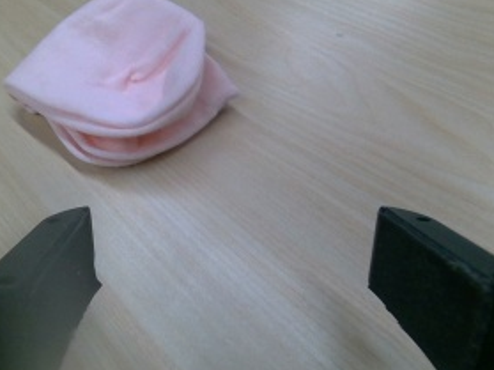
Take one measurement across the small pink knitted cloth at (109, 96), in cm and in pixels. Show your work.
Real size: about 7.9 cm
Edges: (64, 142), (192, 14)
Size in the image = sqrt((192 - 64)^2 + (142 - 14)^2) = 181 px
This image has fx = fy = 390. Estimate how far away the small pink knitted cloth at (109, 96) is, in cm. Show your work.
Depth = focal length * real size / size in the image = 390 * 7.9 / 181 = 17.0 cm
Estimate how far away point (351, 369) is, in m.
0.11
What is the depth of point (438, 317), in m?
0.07
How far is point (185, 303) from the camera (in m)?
0.13
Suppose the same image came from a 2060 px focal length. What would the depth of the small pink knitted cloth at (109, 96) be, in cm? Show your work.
Depth = focal length * real size / size in the image = 2060 * 7.9 / 181 = 89.9 cm
